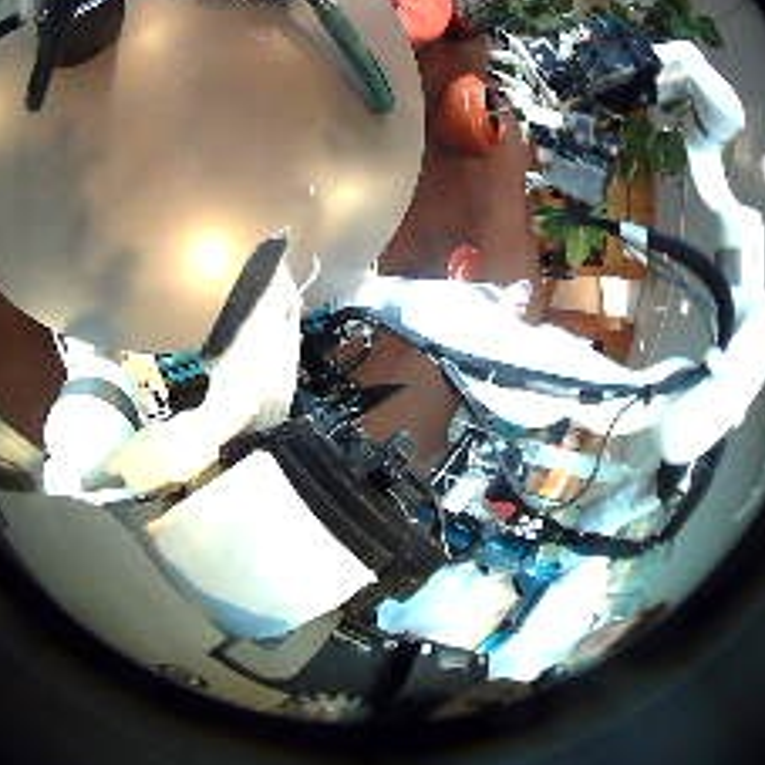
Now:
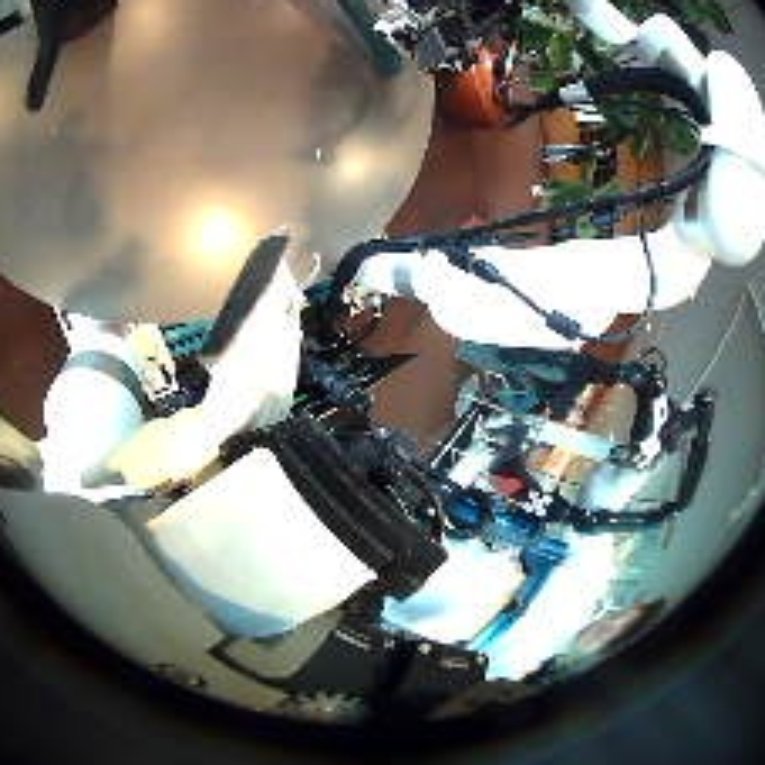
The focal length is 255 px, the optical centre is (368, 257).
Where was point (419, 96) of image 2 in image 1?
[411, 126]
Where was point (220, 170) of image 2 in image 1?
[219, 196]
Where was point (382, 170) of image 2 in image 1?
[376, 198]
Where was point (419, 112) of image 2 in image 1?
[411, 142]
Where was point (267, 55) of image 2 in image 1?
[267, 86]
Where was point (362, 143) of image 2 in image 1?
[356, 172]
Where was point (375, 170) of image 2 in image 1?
[370, 198]
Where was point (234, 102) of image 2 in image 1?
[234, 131]
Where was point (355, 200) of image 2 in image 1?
[350, 227]
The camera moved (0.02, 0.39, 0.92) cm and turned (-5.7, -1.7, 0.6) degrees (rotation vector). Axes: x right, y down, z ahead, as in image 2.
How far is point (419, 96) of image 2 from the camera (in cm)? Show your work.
Same point in image 1: (411, 126)
Lens distortion: too large to triangulate
Estimated depth ≈ 49.7 cm
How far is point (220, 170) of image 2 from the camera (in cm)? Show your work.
Same point in image 1: (219, 196)
Lens distortion: too large to triangulate
Estimated depth ≈ 26.6 cm
